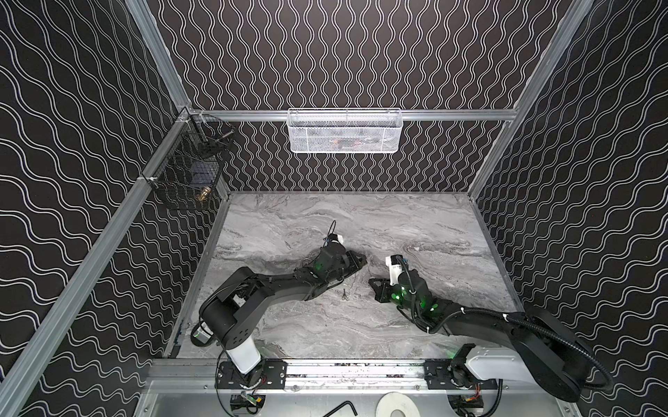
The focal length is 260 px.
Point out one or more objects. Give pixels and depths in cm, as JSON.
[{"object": "white tape roll", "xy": [392, 401], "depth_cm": 71.4}, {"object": "black allen key", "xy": [348, 402], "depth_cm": 71.4}]
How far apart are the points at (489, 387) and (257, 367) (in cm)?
65.0
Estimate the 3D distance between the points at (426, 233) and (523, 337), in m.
0.660
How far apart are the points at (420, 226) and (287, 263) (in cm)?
58.0
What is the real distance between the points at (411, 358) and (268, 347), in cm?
44.6
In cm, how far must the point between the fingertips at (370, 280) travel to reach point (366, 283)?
8.4
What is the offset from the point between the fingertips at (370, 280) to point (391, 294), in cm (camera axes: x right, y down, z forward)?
4.8, 1.6, -10.7
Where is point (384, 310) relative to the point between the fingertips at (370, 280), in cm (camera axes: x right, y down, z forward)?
5.4, 10.8, 2.0
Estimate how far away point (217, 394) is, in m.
0.723
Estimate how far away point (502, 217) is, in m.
1.047
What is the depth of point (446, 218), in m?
1.158
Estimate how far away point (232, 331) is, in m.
0.456
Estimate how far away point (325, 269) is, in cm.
70.2
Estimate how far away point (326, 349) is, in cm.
80.5
